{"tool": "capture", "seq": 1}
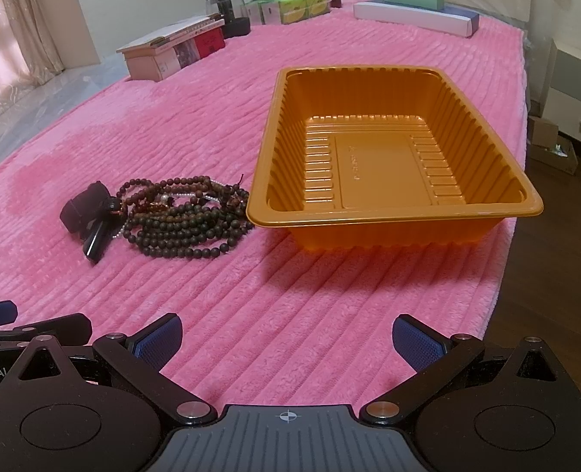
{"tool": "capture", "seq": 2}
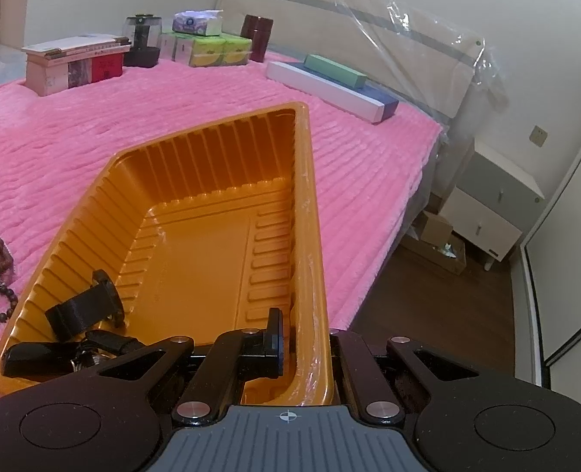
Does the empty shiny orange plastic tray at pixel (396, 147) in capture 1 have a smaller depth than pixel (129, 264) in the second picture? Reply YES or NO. NO
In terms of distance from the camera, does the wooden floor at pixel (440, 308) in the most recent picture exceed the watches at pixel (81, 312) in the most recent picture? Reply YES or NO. YES
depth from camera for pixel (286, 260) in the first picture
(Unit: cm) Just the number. 24.9
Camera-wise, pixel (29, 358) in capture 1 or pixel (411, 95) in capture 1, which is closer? pixel (29, 358) in capture 1
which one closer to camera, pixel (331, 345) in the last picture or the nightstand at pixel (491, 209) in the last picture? pixel (331, 345) in the last picture
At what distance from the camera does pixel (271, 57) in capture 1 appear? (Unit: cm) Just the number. 60.4
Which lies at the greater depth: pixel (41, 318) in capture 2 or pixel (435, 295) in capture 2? pixel (435, 295) in capture 2
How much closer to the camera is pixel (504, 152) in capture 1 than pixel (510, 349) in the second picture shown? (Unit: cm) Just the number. 81.6
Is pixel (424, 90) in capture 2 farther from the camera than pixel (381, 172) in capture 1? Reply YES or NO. YES
